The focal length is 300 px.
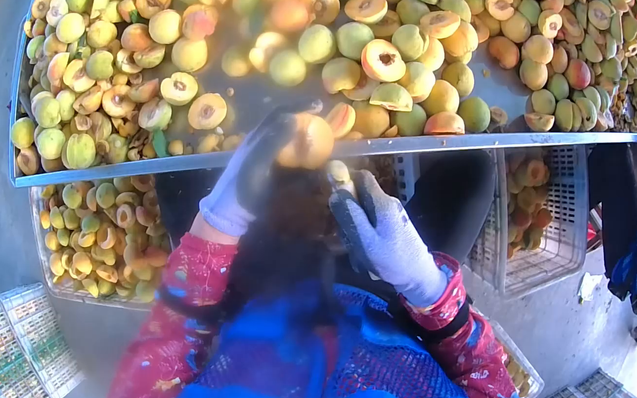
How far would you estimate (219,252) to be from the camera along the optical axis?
0.318 m

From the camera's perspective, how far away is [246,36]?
41.7cm

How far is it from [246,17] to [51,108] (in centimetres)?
38.3

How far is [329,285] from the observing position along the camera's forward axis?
471mm

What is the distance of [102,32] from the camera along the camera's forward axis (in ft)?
1.249

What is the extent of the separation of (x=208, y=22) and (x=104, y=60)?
0.198 meters

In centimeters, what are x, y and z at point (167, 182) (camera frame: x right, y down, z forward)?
(-27.1, -2.8, 49.1)

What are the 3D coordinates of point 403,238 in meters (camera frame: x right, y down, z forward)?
(0.082, 0.038, 0.279)

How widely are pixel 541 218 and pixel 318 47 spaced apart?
3.164ft

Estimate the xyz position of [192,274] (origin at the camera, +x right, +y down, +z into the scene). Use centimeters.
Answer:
(-14.0, 8.8, 30.9)

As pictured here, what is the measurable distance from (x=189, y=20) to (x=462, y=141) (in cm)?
46.8

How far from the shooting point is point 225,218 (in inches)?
11.91

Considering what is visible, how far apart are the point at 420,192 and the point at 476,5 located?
37.1 centimetres

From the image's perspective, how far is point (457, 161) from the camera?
1.681 feet

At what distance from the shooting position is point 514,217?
2.520 ft

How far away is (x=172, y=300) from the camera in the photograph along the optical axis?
0.313 meters

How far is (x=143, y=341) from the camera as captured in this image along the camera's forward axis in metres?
0.286

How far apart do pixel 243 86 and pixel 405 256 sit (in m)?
0.368
